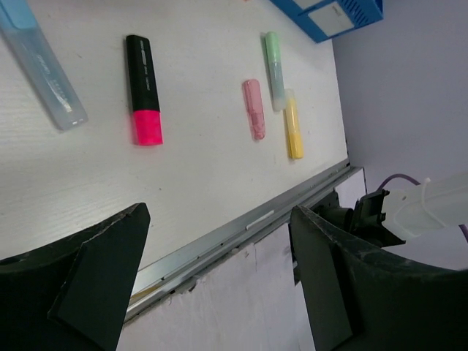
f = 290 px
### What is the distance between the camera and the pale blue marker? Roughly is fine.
Approx. 21cm

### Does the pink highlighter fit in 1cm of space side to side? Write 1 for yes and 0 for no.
0

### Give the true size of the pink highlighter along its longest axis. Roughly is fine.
Approx. 11cm

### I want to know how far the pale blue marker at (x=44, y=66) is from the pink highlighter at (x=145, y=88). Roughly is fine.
Approx. 8cm

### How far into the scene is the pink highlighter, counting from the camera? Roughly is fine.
Approx. 27cm

